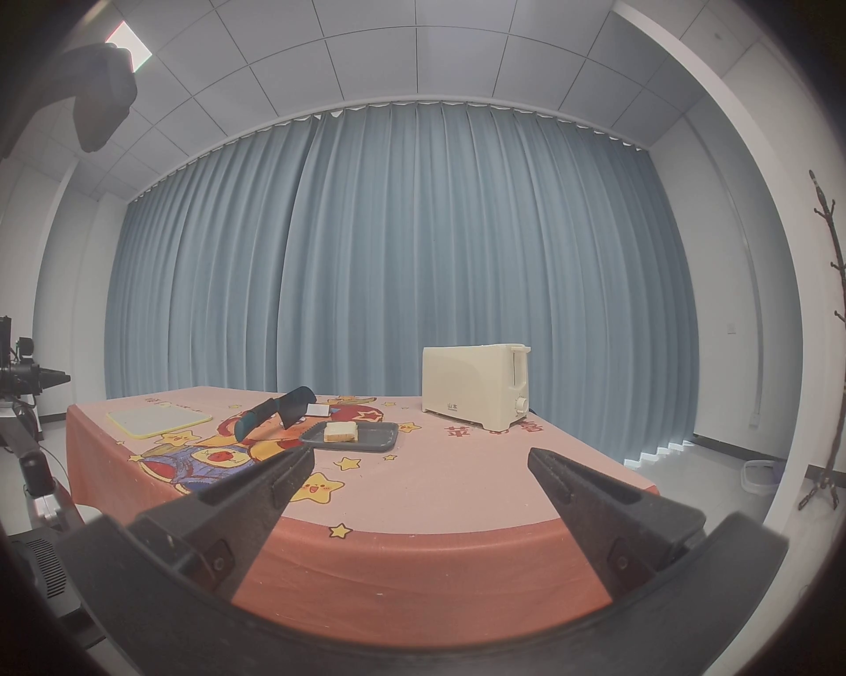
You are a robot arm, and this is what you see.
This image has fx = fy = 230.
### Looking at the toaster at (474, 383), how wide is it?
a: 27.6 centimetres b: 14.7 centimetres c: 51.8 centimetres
b: 14.7 centimetres

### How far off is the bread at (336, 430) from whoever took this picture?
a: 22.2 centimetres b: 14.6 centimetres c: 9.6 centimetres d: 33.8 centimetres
d: 33.8 centimetres

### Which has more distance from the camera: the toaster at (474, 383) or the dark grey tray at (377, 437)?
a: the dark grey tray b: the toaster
b: the toaster

